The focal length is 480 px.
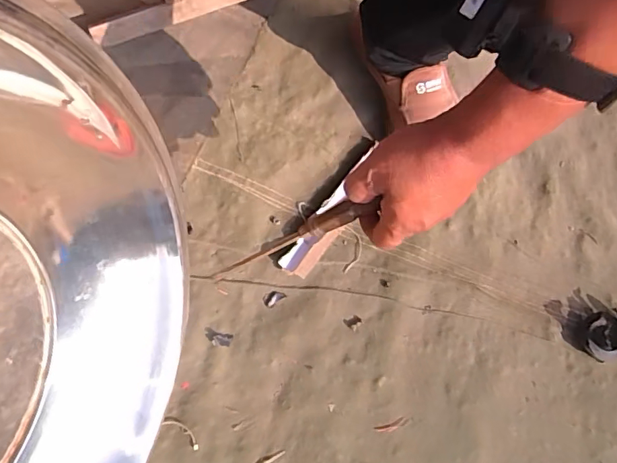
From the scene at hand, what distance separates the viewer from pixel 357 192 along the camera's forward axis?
0.379 m

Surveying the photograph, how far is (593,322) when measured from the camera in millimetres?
558

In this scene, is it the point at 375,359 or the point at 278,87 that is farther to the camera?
the point at 278,87

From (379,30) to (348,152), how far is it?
0.152 metres

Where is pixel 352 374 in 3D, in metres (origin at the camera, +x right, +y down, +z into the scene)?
(0.048, 0.158, 0.538)

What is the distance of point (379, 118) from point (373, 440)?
1.267ft

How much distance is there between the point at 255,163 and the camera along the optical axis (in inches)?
23.47

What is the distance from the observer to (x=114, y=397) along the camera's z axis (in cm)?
25.7

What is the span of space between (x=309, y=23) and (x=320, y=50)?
0.043 metres

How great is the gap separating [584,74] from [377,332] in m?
0.360

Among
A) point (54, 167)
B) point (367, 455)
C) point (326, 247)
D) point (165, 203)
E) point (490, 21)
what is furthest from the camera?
point (326, 247)

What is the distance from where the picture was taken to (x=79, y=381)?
24.7 cm

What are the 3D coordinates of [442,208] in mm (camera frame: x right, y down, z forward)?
(100, -17, 361)

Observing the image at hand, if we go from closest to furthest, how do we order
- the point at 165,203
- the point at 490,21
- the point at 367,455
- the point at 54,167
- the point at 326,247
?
the point at 54,167 < the point at 165,203 < the point at 490,21 < the point at 367,455 < the point at 326,247

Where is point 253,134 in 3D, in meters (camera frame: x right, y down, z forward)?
(-0.070, -0.124, 0.610)

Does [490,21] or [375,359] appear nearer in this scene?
[490,21]

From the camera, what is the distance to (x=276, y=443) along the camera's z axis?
0.521 metres

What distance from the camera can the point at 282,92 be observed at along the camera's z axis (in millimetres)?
626

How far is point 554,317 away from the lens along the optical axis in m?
0.575

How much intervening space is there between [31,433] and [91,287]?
72 millimetres

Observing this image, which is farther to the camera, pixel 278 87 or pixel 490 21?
pixel 278 87

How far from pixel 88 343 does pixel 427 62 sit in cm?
46.4

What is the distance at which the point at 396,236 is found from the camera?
1.260 feet
